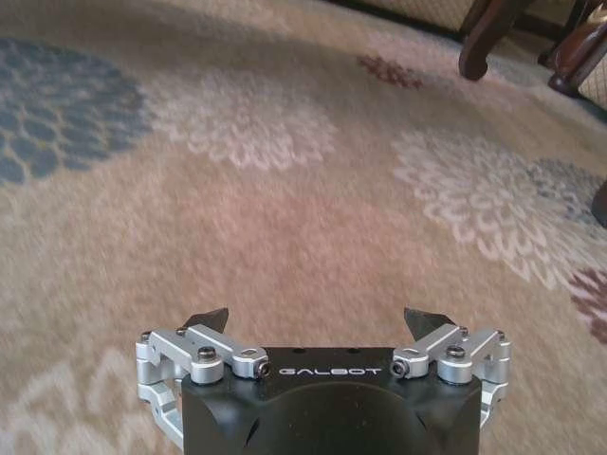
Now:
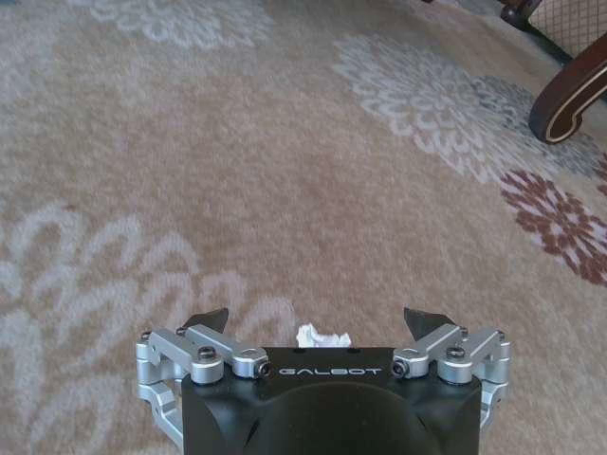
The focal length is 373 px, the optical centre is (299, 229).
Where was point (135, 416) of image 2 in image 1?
out of view
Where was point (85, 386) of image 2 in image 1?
out of view
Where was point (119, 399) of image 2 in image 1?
out of view
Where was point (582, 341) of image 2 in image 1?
out of view
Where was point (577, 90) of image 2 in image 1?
out of view
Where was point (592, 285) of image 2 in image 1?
out of view
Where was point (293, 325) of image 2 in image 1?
out of view
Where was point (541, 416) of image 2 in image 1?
out of view
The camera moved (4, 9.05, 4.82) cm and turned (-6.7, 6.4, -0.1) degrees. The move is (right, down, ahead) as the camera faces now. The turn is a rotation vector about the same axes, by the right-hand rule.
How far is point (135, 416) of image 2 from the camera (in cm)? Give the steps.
Same point in image 1: out of view, so can't triangulate
Estimated depth ≈ 21.5 cm
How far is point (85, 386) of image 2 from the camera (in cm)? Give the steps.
Same point in image 1: out of view, so can't triangulate
Estimated depth ≈ 21.7 cm
